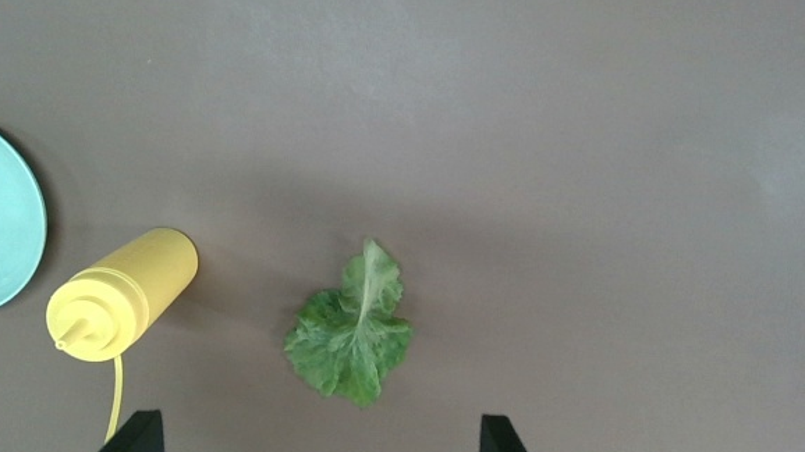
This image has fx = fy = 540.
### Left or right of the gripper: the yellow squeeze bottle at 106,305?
Should be left.

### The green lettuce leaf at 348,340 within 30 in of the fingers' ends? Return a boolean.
True

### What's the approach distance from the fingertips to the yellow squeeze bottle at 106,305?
Roughly 8.0 in.

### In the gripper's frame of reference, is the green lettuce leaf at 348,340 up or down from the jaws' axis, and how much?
It's 3.5 in down in the gripper's frame.

